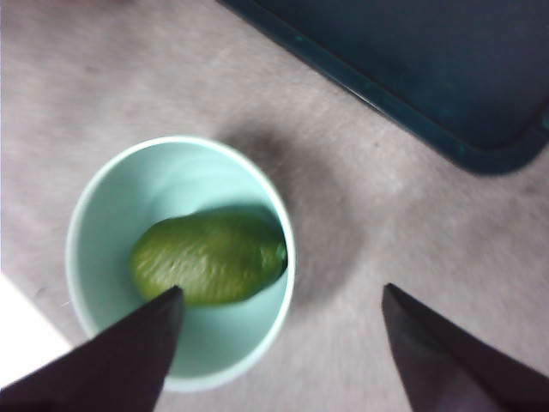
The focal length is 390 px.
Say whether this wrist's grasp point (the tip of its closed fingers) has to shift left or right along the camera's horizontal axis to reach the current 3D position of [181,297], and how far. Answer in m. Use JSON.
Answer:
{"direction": "left", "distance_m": 0.033}

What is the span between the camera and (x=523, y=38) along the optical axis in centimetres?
19.5

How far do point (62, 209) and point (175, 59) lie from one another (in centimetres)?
12.9

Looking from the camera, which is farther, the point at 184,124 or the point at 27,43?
the point at 27,43

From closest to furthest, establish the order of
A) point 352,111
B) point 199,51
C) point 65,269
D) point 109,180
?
point 109,180 < point 352,111 < point 199,51 < point 65,269

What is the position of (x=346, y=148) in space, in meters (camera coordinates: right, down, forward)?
(0.037, -0.032, 0.221)

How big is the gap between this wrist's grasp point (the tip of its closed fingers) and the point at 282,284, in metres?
0.076

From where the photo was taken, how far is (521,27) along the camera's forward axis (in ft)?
0.643

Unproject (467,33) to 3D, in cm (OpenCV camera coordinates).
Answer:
(9.7, -9.0, 20.2)

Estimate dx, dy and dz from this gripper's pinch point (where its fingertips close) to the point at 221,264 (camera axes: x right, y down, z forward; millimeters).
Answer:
(-30, -1, 63)

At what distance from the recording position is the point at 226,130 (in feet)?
0.784

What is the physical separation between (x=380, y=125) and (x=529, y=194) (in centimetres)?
8.3

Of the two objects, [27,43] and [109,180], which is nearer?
[109,180]

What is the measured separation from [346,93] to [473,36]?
70mm

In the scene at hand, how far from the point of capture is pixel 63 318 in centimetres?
26.9

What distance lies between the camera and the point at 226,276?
7.33 inches

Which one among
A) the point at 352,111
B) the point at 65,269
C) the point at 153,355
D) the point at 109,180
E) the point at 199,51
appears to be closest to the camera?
the point at 153,355

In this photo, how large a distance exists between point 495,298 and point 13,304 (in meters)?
0.316

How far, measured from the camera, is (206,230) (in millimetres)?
193

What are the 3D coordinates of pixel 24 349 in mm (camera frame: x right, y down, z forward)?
(-184, 104, 277)

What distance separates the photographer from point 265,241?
19.7 centimetres

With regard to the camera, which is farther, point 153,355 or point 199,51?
point 199,51

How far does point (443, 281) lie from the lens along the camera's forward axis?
0.208 m

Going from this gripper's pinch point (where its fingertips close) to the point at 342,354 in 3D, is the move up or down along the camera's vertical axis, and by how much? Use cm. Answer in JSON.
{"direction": "down", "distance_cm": 5.6}

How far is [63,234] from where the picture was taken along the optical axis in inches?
10.58

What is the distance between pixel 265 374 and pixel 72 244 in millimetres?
132
